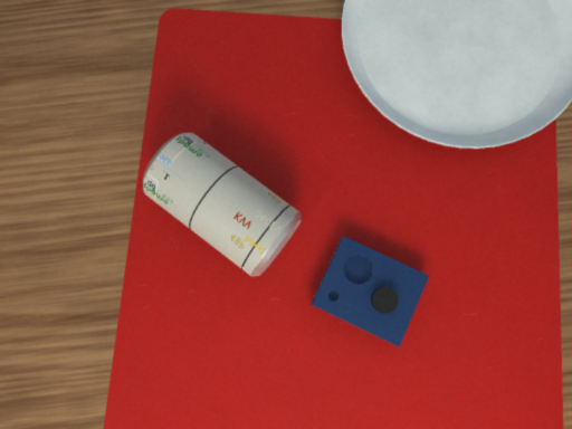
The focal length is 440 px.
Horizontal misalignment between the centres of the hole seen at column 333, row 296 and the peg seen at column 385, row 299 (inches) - 1.7 in
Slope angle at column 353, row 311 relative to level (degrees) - 0 degrees
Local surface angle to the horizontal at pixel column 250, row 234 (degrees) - 13 degrees
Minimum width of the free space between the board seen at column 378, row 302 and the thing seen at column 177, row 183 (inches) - 1.5 in
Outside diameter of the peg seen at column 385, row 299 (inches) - 0.9 in
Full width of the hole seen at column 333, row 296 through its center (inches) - 0.3 in
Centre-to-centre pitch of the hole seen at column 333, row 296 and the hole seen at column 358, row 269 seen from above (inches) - 1.2 in
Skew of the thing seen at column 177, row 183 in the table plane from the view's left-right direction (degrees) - 37 degrees
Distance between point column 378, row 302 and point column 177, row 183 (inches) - 7.5 in
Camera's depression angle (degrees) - 80 degrees
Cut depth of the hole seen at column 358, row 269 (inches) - 0.2 in
